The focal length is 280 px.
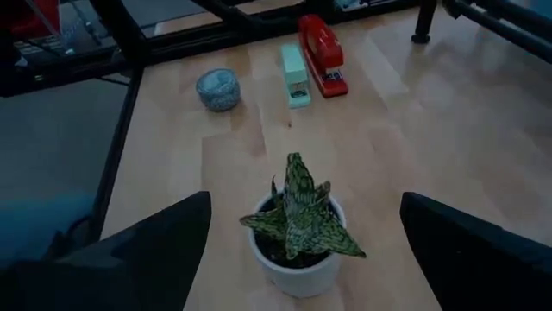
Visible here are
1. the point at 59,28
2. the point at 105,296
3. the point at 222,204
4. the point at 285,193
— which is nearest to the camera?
the point at 105,296

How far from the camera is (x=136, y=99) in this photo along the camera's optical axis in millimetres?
476

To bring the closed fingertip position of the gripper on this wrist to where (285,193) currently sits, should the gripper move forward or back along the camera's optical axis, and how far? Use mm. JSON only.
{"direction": "forward", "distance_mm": 88}

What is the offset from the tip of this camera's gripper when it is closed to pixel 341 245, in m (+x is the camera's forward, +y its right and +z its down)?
(0.067, 0.029, 0.038)

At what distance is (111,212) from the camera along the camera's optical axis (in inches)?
13.28

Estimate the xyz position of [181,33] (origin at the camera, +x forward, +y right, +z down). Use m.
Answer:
(0.554, -0.190, -0.242)

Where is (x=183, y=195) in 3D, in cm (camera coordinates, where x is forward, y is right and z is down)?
(33.7, -11.3, 4.8)

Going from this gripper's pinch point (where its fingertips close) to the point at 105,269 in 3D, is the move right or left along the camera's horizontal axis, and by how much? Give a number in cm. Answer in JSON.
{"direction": "left", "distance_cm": 4.2}

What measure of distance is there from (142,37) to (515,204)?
0.60 m

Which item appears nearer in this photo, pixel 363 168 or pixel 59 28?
pixel 363 168

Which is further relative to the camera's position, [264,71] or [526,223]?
[264,71]

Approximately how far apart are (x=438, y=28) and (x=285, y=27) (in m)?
0.27

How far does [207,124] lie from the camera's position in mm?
410

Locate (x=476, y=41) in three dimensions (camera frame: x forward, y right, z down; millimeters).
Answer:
(440, 315, -181)

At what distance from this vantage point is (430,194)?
0.29 m

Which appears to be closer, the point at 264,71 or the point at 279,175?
the point at 279,175

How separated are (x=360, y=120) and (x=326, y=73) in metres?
0.09

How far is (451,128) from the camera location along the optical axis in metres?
0.34

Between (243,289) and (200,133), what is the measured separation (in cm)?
22.5

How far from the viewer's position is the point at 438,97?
0.38m

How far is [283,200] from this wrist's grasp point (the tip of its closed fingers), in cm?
10.3

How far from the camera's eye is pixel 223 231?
0.980ft

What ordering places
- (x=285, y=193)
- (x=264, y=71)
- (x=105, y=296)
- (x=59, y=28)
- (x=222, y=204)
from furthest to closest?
(x=59, y=28), (x=264, y=71), (x=222, y=204), (x=285, y=193), (x=105, y=296)

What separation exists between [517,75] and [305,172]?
14.83 inches

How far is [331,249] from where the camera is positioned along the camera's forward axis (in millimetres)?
178

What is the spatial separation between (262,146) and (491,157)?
0.860 ft

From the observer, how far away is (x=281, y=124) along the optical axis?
1.269 ft
